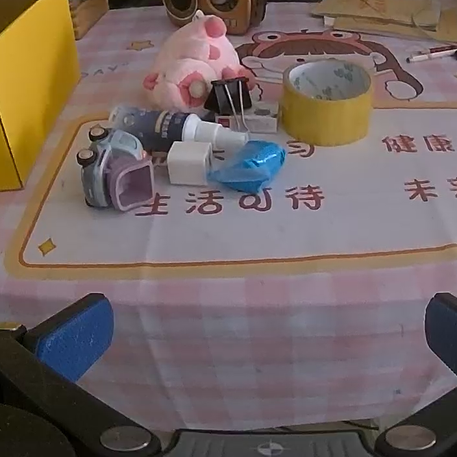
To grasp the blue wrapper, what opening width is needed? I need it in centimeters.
3.0 centimeters

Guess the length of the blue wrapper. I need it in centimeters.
4.7 centimeters

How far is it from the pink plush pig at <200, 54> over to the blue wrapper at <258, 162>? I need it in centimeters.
12.6 centimeters

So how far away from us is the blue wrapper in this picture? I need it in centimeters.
33.6 centimeters

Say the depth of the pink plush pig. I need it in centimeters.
40.1 centimeters

